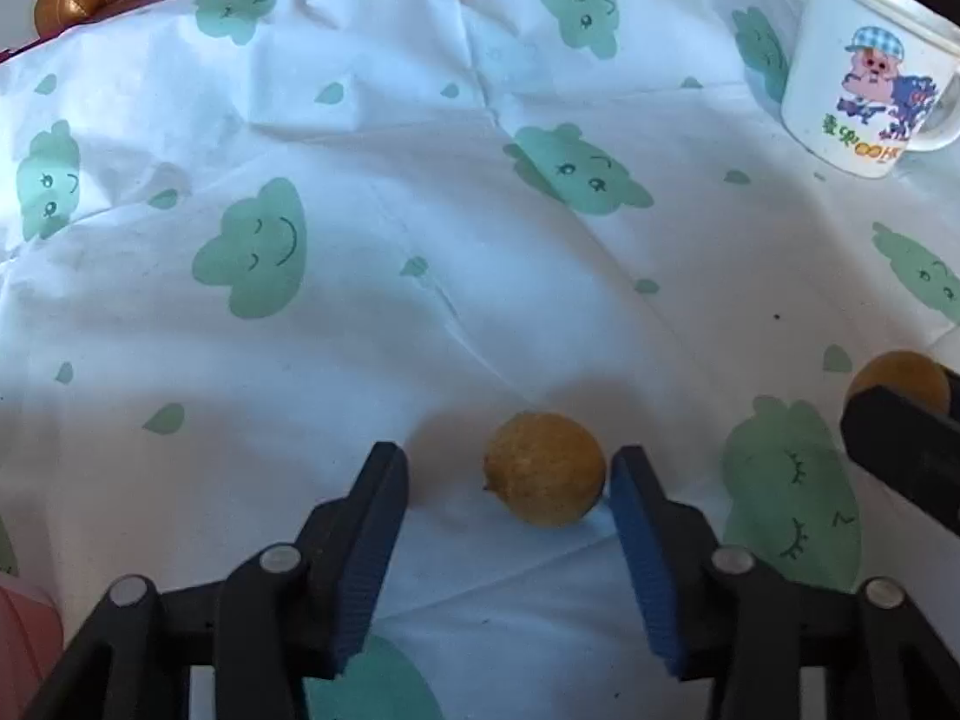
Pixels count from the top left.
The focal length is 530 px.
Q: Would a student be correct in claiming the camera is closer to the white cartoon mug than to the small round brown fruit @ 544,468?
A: No.
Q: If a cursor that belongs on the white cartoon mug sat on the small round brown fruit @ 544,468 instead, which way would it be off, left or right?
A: Left.
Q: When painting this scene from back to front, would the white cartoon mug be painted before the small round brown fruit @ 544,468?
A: Yes.
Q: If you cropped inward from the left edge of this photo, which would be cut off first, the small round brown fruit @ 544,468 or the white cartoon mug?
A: The small round brown fruit.
